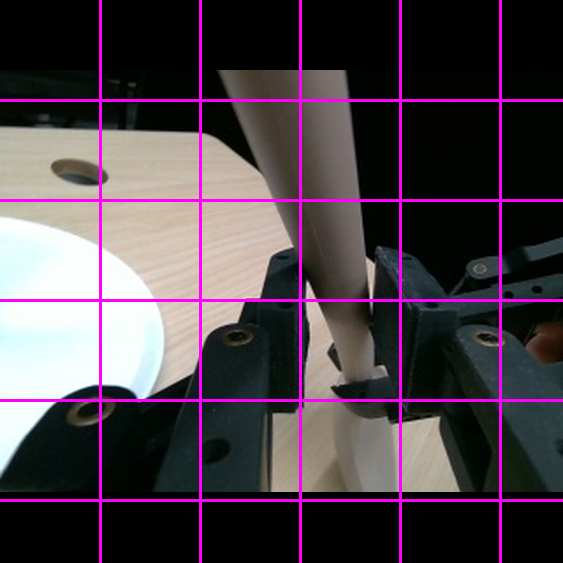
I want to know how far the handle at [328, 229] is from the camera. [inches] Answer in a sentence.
Seen from the camera, the handle at [328, 229] lies at a depth of 3.1 inches.

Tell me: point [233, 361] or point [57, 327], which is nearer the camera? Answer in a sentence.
Of the two, point [233, 361] and point [57, 327], the one nearest the camera is point [233, 361].

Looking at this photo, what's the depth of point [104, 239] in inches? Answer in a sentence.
Point [104, 239] lies at roughly 13.4 inches from the camera.

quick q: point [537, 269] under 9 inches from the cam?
Yep

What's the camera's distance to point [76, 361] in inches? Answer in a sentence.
Point [76, 361] sits 9.4 inches from the camera.

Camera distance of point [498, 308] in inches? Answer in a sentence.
The camera sees point [498, 308] at a depth of 5.4 inches.

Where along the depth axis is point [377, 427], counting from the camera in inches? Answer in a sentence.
Point [377, 427] has a depth from the camera of 7.7 inches.

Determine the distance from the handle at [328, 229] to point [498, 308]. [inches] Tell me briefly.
Straight-line distance, the handle at [328, 229] to point [498, 308]: 3.7 inches.

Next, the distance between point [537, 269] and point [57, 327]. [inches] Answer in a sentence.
From point [537, 269] to point [57, 327] it is 10.4 inches.

